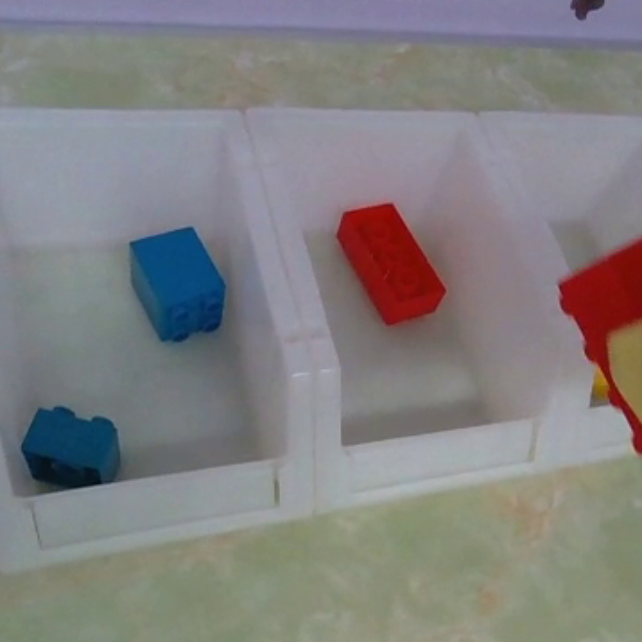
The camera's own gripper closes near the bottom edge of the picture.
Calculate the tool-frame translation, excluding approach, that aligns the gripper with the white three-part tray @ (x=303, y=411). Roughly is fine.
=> To line the gripper up with the white three-part tray @ (x=303, y=411) in its own frame, it should move 3 cm to the left and 6 cm down.
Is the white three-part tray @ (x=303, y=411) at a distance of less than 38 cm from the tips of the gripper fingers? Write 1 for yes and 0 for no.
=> 1
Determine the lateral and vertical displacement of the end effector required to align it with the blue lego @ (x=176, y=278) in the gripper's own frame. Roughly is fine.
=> The in-plane displacement from the gripper axis to the blue lego @ (x=176, y=278) amounts to 9 cm to the left and 3 cm down.
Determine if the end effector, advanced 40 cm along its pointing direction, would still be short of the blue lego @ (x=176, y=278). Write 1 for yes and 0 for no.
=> 0
